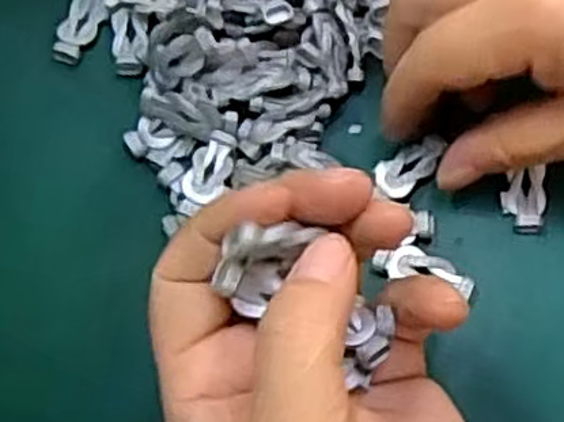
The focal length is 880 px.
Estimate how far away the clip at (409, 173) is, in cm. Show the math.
Endpoints: (378, 190), (445, 145)
Real span ~ 2.9 cm
Apparent span = sqrt((445 - 378)**2 + (190 - 145)**2) = 81 px
Depth = focal length * real span / apparent span = 880 * 2.9 / 81 = 31.5 cm
